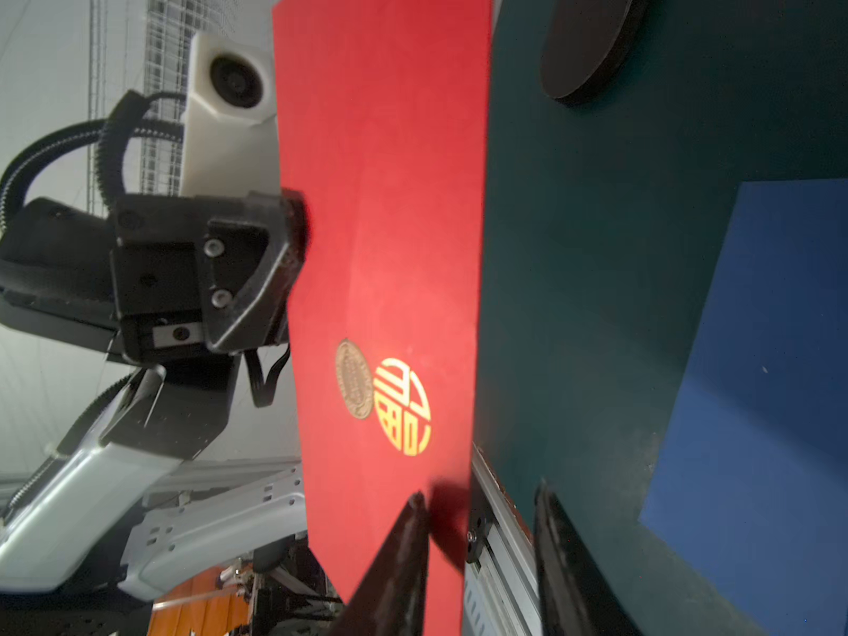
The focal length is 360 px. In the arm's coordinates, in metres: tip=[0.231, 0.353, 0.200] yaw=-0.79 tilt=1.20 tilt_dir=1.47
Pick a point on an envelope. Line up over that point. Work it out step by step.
Envelope: pixel (385, 221)
Spot straight below the gripper: (775, 485)
Offset right in the picture: about 0.004 m
Offset up in the picture: about 0.072 m
Picture right, in the arm's axes = (cos(yaw), sin(yaw)) = (cos(-0.79), sin(-0.79)) = (0.704, -0.710)
Picture up, in the arm's axes = (-sin(yaw), cos(yaw)) = (0.710, 0.704)
Move = offset right * picture right + offset up * picture up = 0.004 * (0.704, -0.710) + 0.072 * (0.710, 0.704) = (0.054, 0.048) m
Target = tip + move = (0.231, 0.353) + (0.054, 0.048) = (0.285, 0.401) m
Distance to move = sqrt(0.054^2 + 0.048^2) = 0.072 m
Lined up before moving (within 0.02 m)? 0.072 >= 0.02, so no
